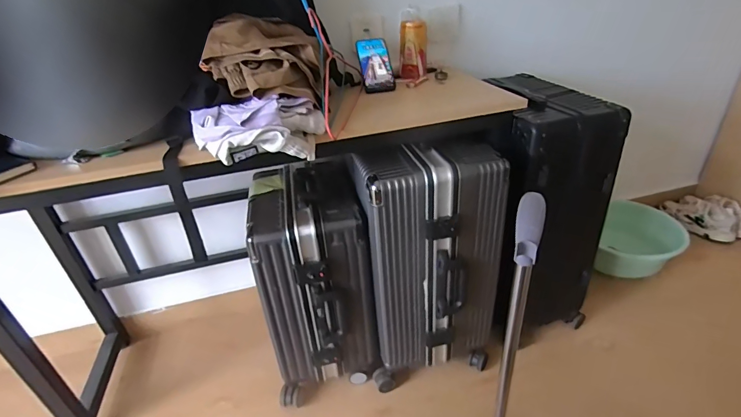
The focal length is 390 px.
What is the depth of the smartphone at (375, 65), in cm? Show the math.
Opposite edges: (370, 38), (381, 92)
True span across the line of sight ≈ 13.5 cm
Apparent span = √((381 - 370)² + (92 - 38)²) = 55 px
Depth = focal length × true span / apparent span = 390 × 13.5 / 55 = 95.7 cm
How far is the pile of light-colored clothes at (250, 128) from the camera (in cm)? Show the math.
Opposite edges: (192, 133), (325, 126)
True span across the line of sight ≈ 23.4 cm
Apparent span = √((325 - 192)² + (133 - 126)²) = 133 px
Depth = focal length × true span / apparent span = 390 × 23.4 / 133 = 68.6 cm
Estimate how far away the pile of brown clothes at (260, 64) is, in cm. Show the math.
Opposite edges: (198, 64), (321, 64)
True span across the line of sight ≈ 23.4 cm
Apparent span = 321 - 198 = 123 px
Depth = focal length × true span / apparent span = 390 × 23.4 / 123 = 74.2 cm
